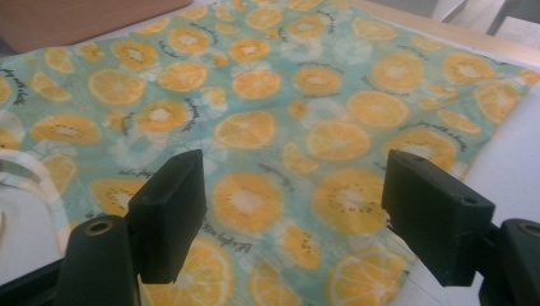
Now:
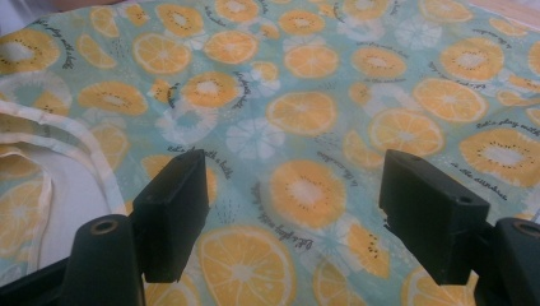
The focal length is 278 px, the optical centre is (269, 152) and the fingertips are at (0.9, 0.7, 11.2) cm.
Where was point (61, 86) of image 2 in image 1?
[14, 121]
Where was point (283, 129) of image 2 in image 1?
[227, 146]
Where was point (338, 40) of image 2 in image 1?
[281, 63]
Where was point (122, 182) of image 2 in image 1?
[68, 205]
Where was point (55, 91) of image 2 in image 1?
[7, 127]
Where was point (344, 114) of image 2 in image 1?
[283, 128]
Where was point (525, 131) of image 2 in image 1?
[435, 130]
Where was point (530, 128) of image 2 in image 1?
[439, 126]
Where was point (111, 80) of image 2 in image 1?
[65, 113]
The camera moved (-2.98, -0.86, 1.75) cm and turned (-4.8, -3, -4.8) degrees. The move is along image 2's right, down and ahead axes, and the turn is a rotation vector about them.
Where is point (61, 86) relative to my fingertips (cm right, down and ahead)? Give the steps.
Same point in image 1: (14, 121)
Lens distortion: small
With the camera's turn undone = (14, 121) rotated by (4.8, 3, 4.8) degrees = (40, 79)
Disparity in x = 40 - 61 = -21 px
Pixels from centre = 40 - 269 = -229 px
Depth = (focal length · move right - pixels from centre · move ahead) / disparity = (278 · (-2.98) - (-229) · 1.75) / (-21) = (-828.44 - (-400.75)) / (-21) = -427.69 / (-21) = 20.4 cm
Right of the camera ≈ -15.5 cm
Down from the camera ≈ -4.9 cm
From the fingertips = (right, down, depth) - fingertips = (-15.5, -4.9, 20.4) - (0.9, 0.7, 11.2) = (-16.4, -5.6, 9.2) cm
Between the fingers? no
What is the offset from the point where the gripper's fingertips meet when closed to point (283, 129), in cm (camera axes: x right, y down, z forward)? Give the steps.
Same point in image 1: (227, 146)
Lens distortion: small
With the camera's turn undone = (227, 146) rotated by (4.8, 3, 4.8) degrees = (243, 120)
Disparity in x = 243 - 283 = -40 px
Pixels from centre = 243 - 269 = -26 px
Depth = (focal length · move right - pixels from centre · move ahead) / disparity = (278 · (-2.98) - (-26) · 1.75) / (-40) = (-828.44 - (-45.5)) / (-40) = -782.94 / (-40) = 19.6 cm
Right of the camera = (x - centre x) · depth / focal length = (283 - 269) · 19.6 / 278 = 1.0 cm
Down from the camera = (y - centre y) · depth / focal length = (129 - 152) · 19.6 / 278 = -1.6 cm
From the fingertips = (right, down, depth) - fingertips = (1.0, -1.6, 19.6) - (0.9, 0.7, 11.2) = (0.1, -2.3, 8.4) cm
Between the fingers? no
